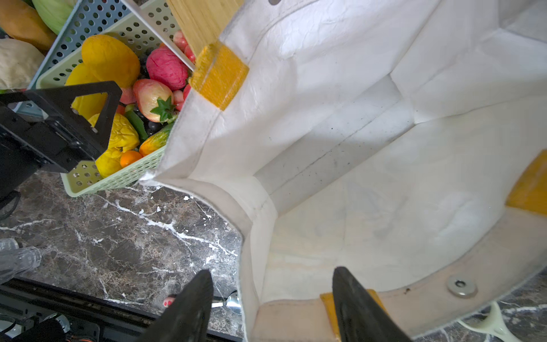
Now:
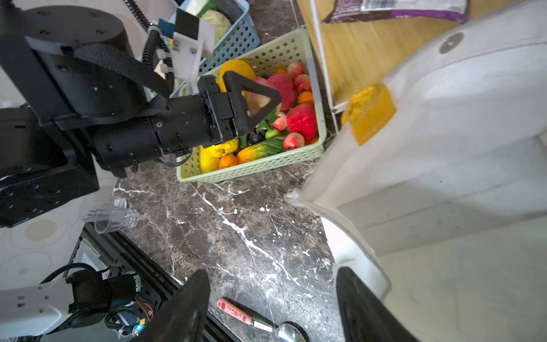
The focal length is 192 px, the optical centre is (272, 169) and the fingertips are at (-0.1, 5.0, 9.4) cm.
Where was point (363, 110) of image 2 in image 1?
[203, 72]
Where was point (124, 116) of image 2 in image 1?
out of view
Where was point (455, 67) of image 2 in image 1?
[293, 18]
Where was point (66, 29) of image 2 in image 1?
out of view
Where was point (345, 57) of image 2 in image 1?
[204, 20]
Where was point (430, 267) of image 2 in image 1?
[330, 203]
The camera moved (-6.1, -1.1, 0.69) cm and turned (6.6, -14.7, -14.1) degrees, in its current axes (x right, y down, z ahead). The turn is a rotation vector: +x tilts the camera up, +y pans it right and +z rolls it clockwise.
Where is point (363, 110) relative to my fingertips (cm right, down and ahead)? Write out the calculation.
Match in image 1: (203, 72)
Lens distortion: small
Without the rotation = (203, 72) rotated by (-6.6, 14.7, 14.1) degrees = (277, 95)
Shift in x = 277 - 363 = -86 px
Pixels from centre = 277 - 272 = 5 px
Depth = (focal length · move right - pixels from centre · move ahead) / shift = (192 · (-6.1) - 5 · 0.69) / (-86) = (-1171.2 - 3.45) / (-86) = -1174.65 / (-86) = 13.7 cm
Right of the camera ≈ 6.4 cm
Down from the camera ≈ -3.9 cm
Offset = (right, down, depth) - fingertips = (6.4, -3.9, 13.7) - (-0.1, 5.0, 9.4) = (6.5, -8.9, 4.3) cm
Between the fingers? no
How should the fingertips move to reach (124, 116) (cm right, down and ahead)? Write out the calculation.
Match in image 1: out of view, so can't triangulate
Depth ≈ 15.5 cm
Right of the camera ≈ -12.1 cm
Down from the camera ≈ -4.0 cm
Offset = (right, down, depth) - fingertips = (-12.1, -4.0, 15.5) - (-0.1, 5.0, 9.4) = (-12.0, -9.0, 6.1) cm
Between the fingers? no
